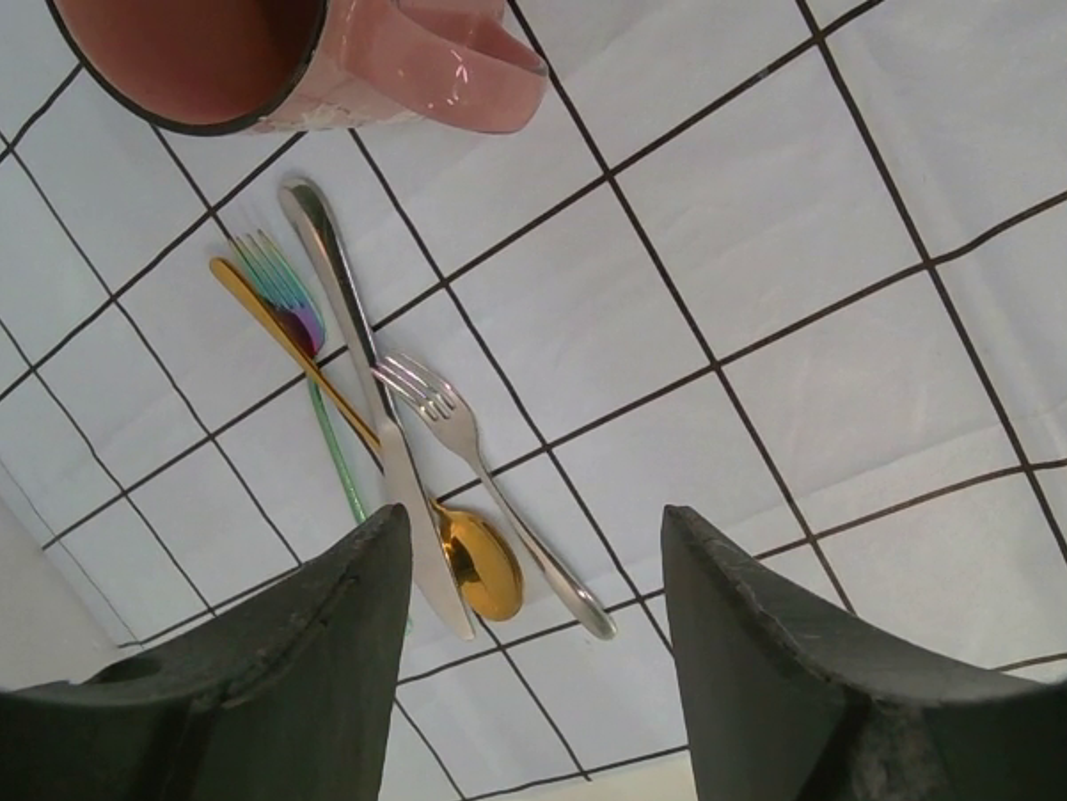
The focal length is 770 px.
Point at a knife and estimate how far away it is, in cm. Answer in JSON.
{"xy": [302, 199], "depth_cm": 32.1}
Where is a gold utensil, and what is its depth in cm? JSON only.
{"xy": [485, 563], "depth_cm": 35.2}
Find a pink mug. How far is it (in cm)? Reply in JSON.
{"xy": [222, 66], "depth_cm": 22.8}
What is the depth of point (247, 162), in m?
0.327
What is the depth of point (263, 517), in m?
0.405
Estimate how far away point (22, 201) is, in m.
0.375
